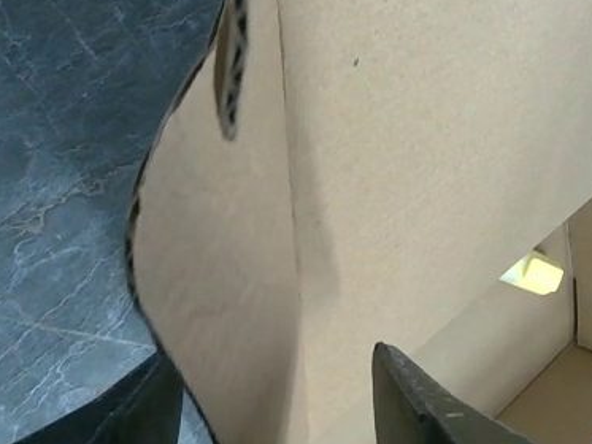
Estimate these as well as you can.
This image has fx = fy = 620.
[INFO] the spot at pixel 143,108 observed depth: 21.2 cm
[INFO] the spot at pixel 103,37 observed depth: 19.8 cm
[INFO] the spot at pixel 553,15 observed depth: 17.1 cm
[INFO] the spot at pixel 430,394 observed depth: 10.3 cm
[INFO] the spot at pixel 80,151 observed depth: 20.2 cm
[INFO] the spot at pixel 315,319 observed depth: 16.5 cm
